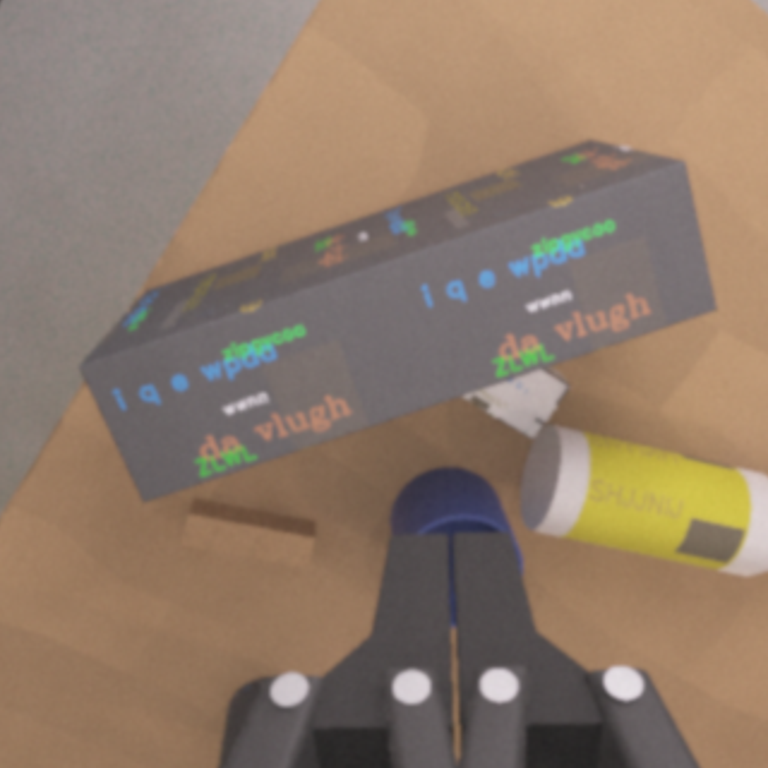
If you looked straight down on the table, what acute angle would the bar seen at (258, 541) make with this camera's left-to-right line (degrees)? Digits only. 14
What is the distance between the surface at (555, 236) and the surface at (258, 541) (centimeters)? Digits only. 24.0
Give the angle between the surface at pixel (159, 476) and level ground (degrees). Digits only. 0
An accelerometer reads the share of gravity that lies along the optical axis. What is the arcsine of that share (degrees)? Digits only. 70
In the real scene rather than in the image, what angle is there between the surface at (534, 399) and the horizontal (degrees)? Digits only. 0
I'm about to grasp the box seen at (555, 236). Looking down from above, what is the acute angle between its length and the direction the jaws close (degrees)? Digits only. 15
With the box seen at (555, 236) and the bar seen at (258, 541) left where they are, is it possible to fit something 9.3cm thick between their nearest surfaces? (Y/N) N
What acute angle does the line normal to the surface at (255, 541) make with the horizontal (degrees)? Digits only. 89
